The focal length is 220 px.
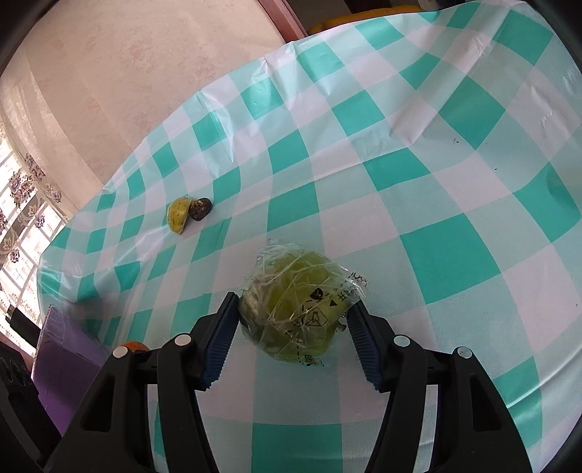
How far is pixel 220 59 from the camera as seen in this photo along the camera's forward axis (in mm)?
519

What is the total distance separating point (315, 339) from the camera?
0.093 meters

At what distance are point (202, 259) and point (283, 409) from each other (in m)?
0.196

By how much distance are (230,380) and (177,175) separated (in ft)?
1.238

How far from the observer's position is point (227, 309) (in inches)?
4.05

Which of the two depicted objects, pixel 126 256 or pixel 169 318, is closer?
pixel 169 318

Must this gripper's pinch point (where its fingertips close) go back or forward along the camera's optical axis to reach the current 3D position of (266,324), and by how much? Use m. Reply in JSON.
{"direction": "back", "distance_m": 0.032}

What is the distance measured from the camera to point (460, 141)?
15.6 cm

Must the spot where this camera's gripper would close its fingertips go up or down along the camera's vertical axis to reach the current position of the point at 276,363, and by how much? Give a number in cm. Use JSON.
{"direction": "down", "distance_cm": 4.3}

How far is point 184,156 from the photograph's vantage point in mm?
361

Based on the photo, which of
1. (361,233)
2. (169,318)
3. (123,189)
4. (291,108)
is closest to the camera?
(361,233)

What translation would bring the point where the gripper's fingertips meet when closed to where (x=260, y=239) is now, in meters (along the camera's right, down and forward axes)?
(-0.033, -0.039, 0.095)

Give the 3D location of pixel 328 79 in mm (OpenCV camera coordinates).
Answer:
(53, -242, 267)

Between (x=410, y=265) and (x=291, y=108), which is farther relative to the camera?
(x=291, y=108)

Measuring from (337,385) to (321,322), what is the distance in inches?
1.92

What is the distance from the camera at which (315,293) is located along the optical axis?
0.098 m

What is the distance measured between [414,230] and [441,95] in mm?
154

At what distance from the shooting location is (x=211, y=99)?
0.314m

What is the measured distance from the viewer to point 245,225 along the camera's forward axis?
0.255 meters

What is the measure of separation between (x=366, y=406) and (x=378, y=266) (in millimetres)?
90

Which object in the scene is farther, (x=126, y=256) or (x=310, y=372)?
(x=126, y=256)

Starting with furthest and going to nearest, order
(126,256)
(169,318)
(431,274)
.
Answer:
(126,256)
(169,318)
(431,274)

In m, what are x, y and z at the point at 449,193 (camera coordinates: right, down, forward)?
(0.129, -0.040, 0.149)

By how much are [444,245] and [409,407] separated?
0.117 meters

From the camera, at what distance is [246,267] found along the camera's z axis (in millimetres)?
207

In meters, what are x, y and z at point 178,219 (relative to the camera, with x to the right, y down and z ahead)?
(-0.175, -0.034, 0.311)

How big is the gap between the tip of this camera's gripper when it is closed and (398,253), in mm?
78
